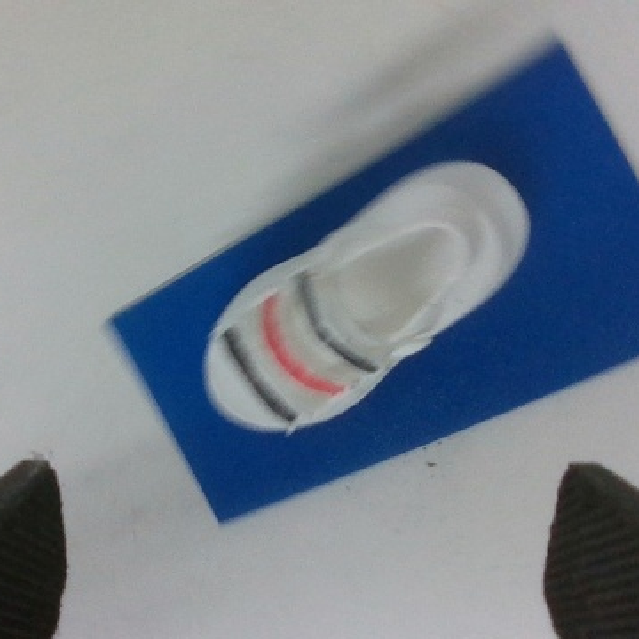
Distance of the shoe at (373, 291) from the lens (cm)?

24.7 centimeters.

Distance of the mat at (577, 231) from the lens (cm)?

25.5 centimeters.

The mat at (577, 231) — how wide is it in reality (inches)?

3.8 inches.

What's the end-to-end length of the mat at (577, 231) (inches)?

7.4 inches.

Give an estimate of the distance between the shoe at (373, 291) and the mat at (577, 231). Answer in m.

0.069 meters.

